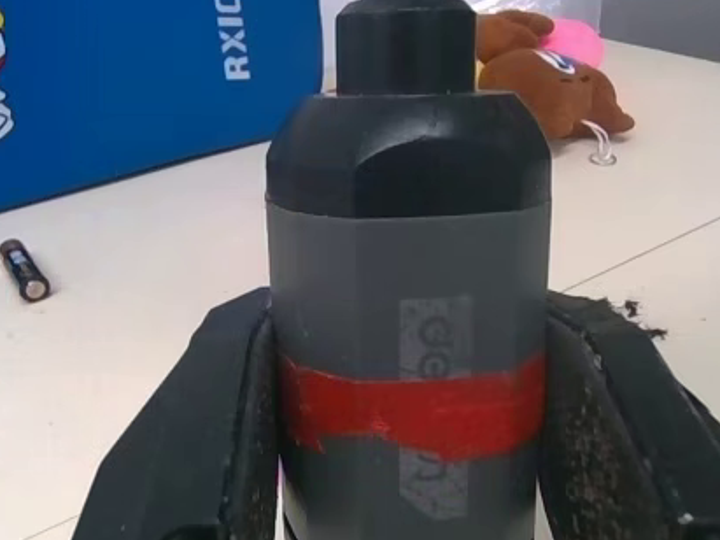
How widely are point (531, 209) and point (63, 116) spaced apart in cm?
37.1

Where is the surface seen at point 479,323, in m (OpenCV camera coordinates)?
(0.012, 0.006, 0.074)

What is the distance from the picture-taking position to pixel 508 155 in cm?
7.3

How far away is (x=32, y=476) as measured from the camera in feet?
0.731

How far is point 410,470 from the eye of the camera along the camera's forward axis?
77 mm

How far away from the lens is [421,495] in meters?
0.077

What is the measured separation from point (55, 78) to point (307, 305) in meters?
0.355

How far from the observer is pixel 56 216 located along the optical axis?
15.24 inches

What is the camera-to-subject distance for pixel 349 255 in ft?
0.239

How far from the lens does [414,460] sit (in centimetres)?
7.6

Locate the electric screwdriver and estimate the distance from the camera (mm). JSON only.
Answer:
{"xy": [407, 402], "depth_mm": 75}

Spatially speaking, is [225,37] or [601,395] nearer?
[601,395]

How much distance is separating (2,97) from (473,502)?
14.51 inches

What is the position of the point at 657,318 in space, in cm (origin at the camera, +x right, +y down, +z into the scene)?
(12.2, 2.0, 28.8)

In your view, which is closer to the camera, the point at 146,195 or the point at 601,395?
the point at 601,395

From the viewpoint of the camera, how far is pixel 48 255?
350 mm

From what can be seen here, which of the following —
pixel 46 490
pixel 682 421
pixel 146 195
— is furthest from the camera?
pixel 146 195

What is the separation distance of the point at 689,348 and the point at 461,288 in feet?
0.763
